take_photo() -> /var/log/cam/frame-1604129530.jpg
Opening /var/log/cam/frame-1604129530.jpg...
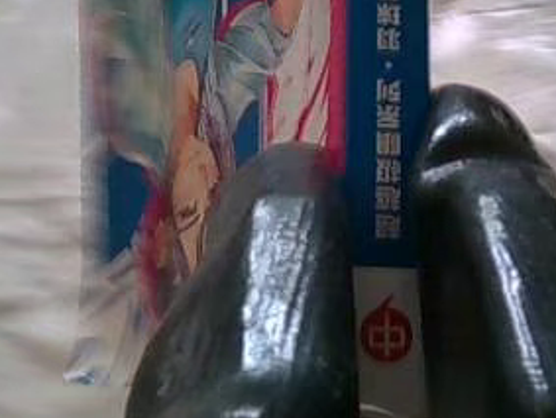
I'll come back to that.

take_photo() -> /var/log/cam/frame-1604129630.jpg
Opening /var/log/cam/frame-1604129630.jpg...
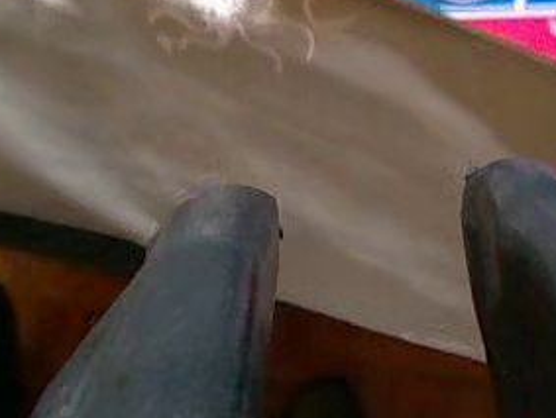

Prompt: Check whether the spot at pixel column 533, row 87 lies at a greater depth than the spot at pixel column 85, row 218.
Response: no

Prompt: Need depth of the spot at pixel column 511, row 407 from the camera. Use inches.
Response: 3.1in

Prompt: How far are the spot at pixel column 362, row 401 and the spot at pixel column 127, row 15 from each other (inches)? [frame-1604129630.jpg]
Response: 20.7in

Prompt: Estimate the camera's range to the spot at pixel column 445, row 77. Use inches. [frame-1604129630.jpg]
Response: 8.0in

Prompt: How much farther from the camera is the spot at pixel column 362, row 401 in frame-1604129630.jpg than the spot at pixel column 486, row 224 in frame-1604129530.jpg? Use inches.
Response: 24.0in

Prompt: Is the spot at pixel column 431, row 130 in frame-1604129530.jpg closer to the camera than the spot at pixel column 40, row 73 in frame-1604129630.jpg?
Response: yes

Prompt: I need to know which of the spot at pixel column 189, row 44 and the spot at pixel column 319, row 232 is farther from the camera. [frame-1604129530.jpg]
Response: the spot at pixel column 189, row 44

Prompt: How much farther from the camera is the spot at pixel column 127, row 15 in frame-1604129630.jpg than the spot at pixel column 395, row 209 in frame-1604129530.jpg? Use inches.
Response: 5.0in

